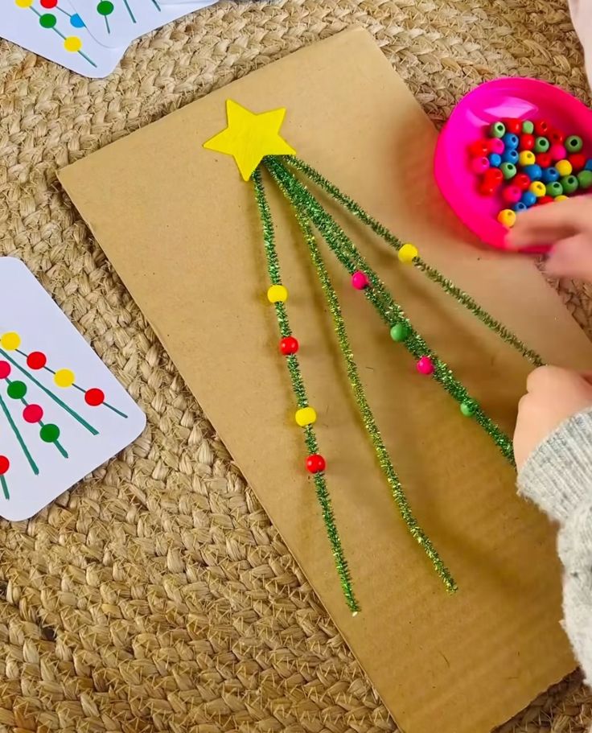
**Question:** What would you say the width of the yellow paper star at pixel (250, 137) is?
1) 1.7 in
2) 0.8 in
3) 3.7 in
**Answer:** 1) 1.7 in

